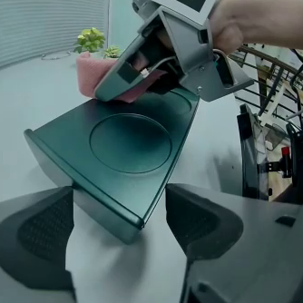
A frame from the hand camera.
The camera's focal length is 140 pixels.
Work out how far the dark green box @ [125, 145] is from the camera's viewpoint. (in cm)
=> approx. 11.3 centimeters
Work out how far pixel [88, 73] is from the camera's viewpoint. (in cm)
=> approx. 13.3 centimeters
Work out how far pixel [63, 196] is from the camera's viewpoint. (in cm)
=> approx. 6.8 centimeters
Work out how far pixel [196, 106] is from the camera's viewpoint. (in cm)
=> approx. 16.3 centimeters
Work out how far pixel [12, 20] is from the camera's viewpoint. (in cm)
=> approx. 23.7 centimeters
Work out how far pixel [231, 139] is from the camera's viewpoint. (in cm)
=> approx. 27.9 centimeters
